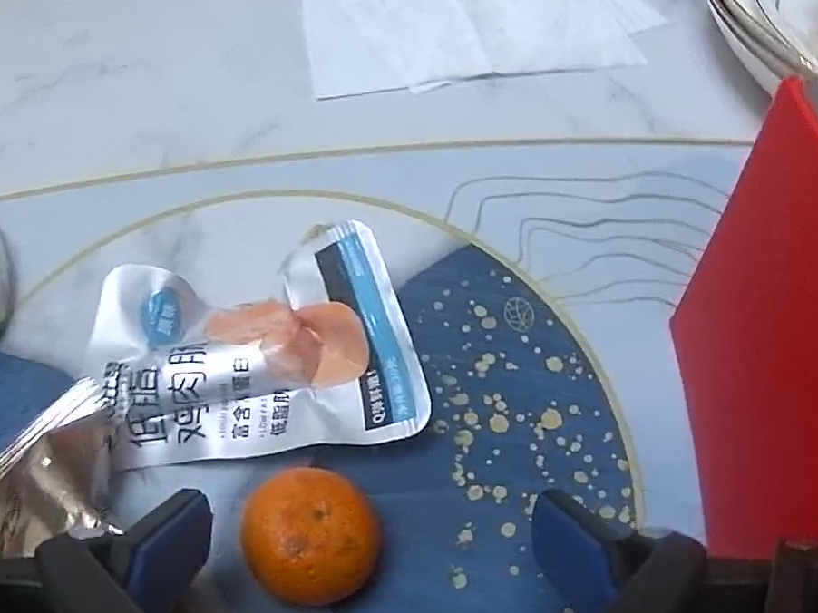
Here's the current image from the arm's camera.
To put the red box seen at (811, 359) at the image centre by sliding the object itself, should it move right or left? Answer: left
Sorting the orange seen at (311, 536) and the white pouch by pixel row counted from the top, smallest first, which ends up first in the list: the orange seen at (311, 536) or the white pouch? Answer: the white pouch
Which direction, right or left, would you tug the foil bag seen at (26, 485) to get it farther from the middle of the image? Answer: left
